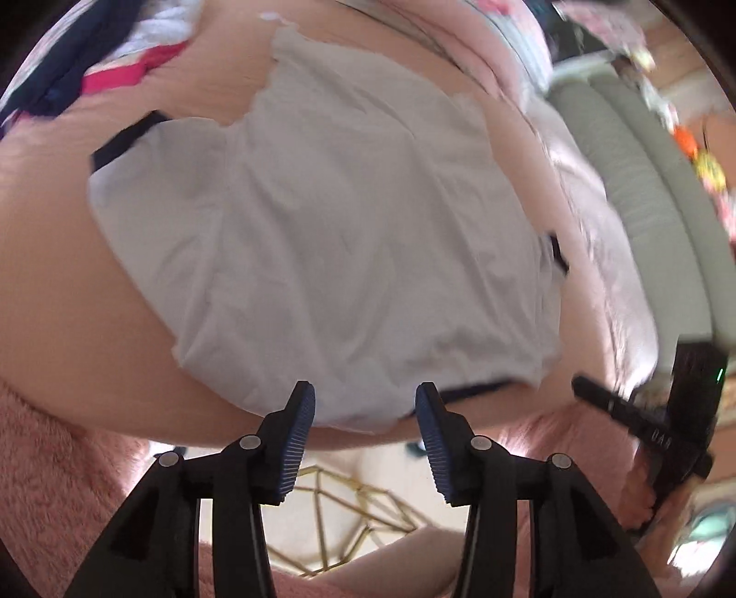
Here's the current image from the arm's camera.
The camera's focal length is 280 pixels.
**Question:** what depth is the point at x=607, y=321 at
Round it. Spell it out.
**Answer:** Forty-six centimetres

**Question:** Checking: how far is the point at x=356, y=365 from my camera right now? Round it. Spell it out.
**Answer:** Sixteen centimetres

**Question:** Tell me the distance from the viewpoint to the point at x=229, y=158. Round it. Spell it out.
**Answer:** Sixteen centimetres

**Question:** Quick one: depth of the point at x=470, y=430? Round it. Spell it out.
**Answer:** Eight centimetres

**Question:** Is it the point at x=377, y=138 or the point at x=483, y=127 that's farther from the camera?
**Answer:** The point at x=483, y=127

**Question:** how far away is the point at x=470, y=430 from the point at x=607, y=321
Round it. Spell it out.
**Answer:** Sixty-three centimetres

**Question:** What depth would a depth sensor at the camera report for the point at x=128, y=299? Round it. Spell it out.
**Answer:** Eleven centimetres

